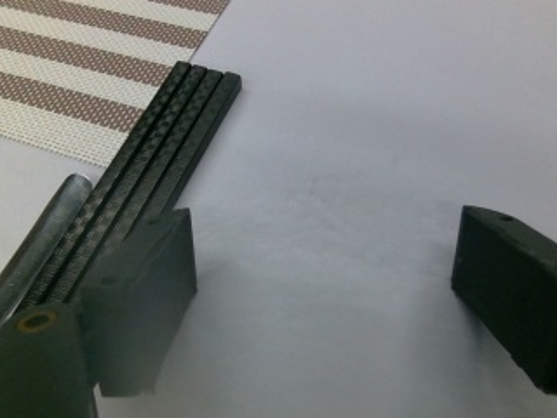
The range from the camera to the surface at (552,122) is 0.129 metres.
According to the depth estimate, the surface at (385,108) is 0.133 metres from the camera.
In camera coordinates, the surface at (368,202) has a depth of 0.116 metres.
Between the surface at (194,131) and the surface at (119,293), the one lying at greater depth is the surface at (194,131).
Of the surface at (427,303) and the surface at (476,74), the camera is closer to the surface at (427,303).
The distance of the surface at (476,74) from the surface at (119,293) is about 0.144 metres.
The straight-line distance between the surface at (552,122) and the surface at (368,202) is 0.076 metres.
